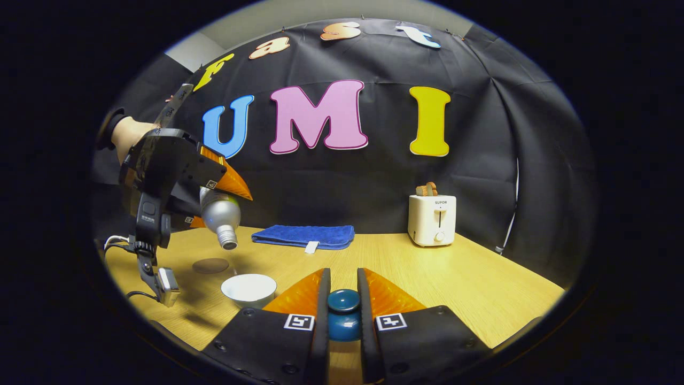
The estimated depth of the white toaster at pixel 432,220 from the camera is 17.3 inches.
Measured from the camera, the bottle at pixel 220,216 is 8.1 inches away.
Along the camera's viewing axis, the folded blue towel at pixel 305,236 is 23.6 inches out.
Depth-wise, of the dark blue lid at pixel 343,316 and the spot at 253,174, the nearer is the dark blue lid at pixel 343,316.
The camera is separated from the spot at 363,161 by 24.4 inches.
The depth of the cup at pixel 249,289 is 7.6 inches.
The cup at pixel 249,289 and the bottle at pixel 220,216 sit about 5.1 inches from each other.
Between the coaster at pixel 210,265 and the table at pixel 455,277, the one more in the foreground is the table.
